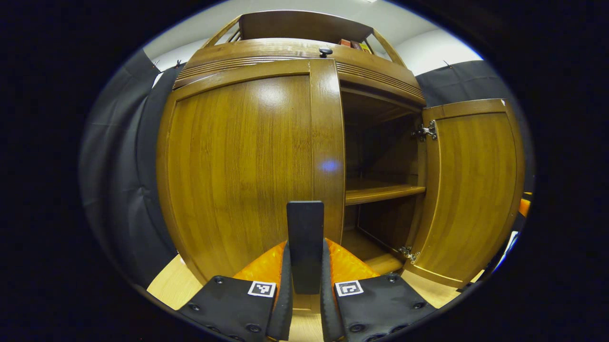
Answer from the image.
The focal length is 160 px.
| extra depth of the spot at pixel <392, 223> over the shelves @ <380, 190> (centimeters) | 10.6 |
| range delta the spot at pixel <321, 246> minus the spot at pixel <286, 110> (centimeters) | -5.2 |
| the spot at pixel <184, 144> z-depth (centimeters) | 17.3 |
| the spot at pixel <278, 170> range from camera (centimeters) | 17.5 |
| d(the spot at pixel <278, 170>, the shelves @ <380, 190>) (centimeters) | 24.3 |
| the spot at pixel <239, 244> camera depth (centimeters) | 18.5 |
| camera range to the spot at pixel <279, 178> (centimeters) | 17.6 |
